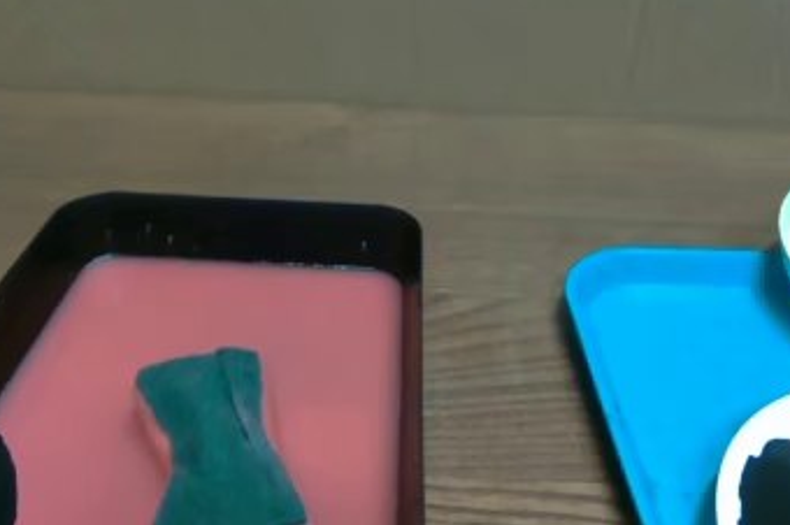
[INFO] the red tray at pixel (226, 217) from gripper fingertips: 31.6 cm
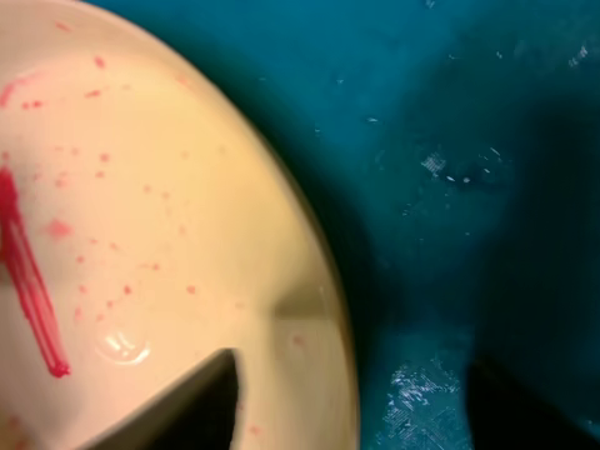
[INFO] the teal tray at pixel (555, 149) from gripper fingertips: 6.6 cm
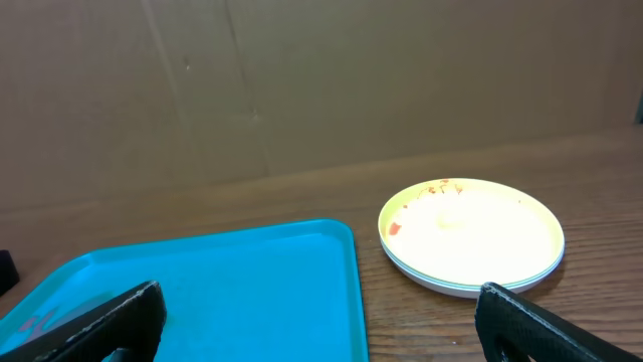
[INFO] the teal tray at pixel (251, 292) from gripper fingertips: 28.9 cm
